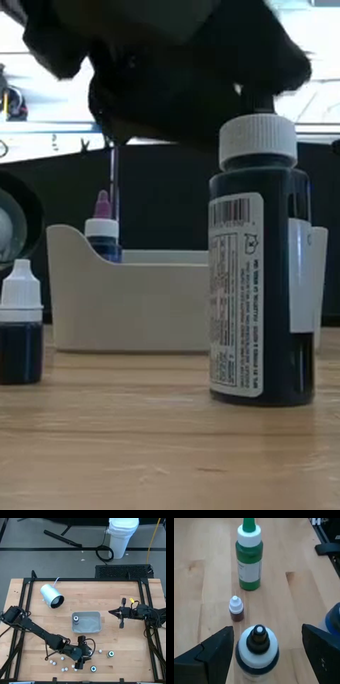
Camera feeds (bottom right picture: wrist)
Aligning the claw with the green bottle at (249, 557) in the gripper's frame takes 0.014 m left and 0.046 m up.
The green bottle at (249, 557) lies ahead of the gripper tips, along the gripper axis, by 0.090 m.
I need to move sideways to line up with the tiny bottle at (236, 608), and the move is 0.030 m left.
To be level with the tiny bottle at (236, 608), the gripper must still advance 0.073 m.
